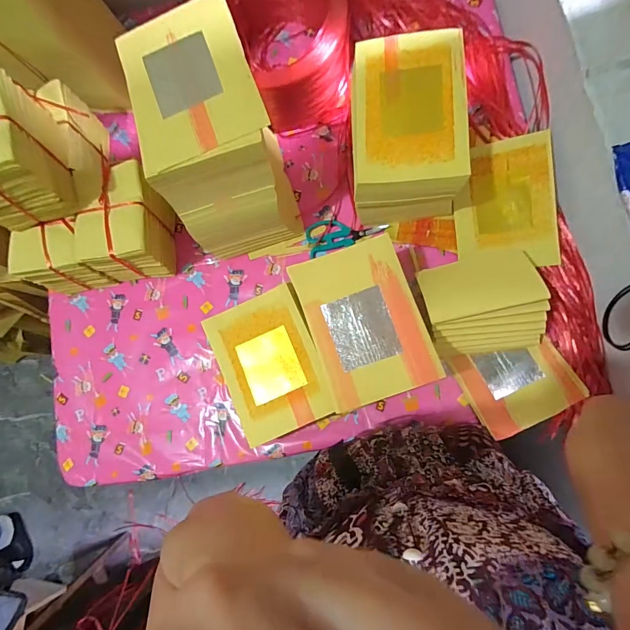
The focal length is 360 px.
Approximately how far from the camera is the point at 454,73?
1.762 feet

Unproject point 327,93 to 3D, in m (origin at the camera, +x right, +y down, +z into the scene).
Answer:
(0.024, -0.418, 0.710)

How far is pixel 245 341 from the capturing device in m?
0.601

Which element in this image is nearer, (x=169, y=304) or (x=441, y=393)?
(x=441, y=393)

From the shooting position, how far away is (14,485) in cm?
142.2

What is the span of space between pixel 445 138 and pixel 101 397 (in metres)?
0.738

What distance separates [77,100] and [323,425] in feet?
2.442

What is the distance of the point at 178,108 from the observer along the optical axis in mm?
499

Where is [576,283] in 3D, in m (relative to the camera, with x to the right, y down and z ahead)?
(0.438, -0.052, 0.597)

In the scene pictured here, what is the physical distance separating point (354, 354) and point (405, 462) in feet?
0.547

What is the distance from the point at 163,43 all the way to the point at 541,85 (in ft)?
1.993

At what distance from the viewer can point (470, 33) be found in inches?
27.35

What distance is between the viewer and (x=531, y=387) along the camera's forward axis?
0.584 m

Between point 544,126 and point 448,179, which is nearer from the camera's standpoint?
point 448,179

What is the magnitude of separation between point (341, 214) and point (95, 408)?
595 millimetres

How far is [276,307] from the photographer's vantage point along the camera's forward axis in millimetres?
607

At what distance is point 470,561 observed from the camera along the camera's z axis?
0.211 meters

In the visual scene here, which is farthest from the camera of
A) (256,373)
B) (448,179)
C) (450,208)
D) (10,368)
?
(10,368)

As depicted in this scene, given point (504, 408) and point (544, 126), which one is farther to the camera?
point (544, 126)

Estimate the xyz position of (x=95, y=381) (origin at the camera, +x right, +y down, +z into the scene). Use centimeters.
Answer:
(-42.2, 13.0, 69.9)

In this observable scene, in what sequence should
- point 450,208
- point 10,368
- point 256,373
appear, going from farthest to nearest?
point 10,368
point 450,208
point 256,373

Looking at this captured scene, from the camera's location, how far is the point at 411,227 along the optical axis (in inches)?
26.27

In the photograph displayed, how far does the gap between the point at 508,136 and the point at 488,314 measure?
1.140ft
